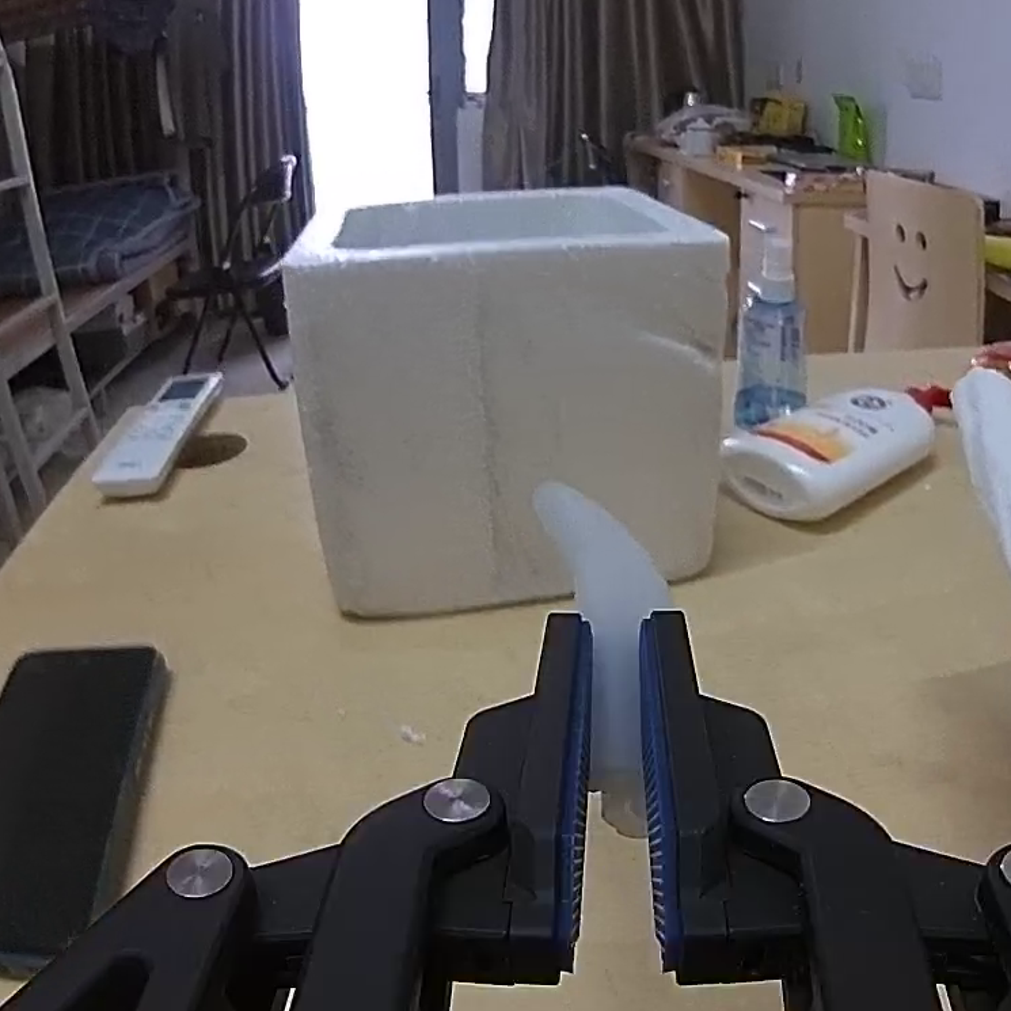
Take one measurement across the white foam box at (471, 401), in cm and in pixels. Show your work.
Physical size ≈ 17.4 cm
Edge pixels: (299, 423), (722, 370)
Size in pixels = √((722 − 299)² + (423 − 370)²) = 426 px
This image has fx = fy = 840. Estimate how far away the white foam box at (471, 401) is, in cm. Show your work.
Depth = focal length × physical size ÷ size in pixels = 840 × 17.4 ÷ 426 = 34.3 cm
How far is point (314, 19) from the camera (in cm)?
335.5
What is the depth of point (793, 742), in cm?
28.6
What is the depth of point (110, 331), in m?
2.699
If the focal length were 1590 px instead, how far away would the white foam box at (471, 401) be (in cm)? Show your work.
Depth = focal length × physical size ÷ size in pixels = 1590 × 17.4 ÷ 426 = 64.9 cm
